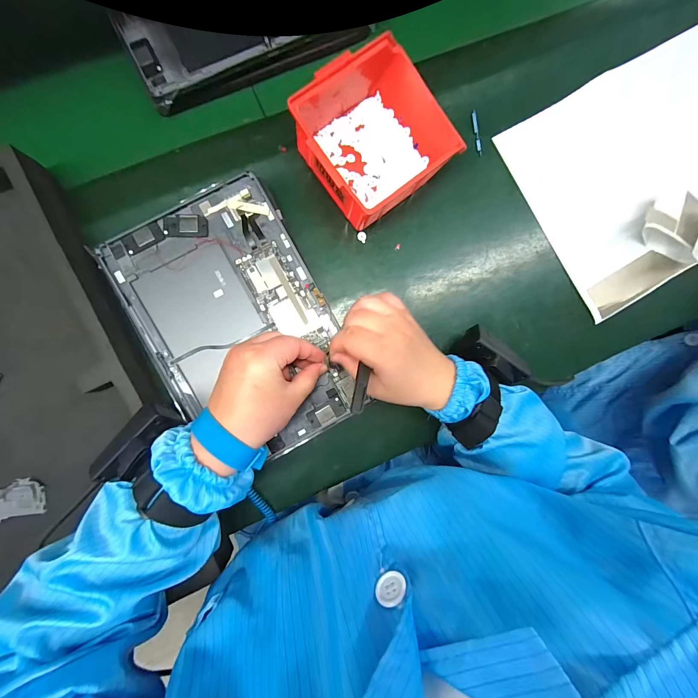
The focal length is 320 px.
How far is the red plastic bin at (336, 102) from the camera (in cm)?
31.0
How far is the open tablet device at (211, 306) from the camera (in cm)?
30.9
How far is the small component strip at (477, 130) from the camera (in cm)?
35.6
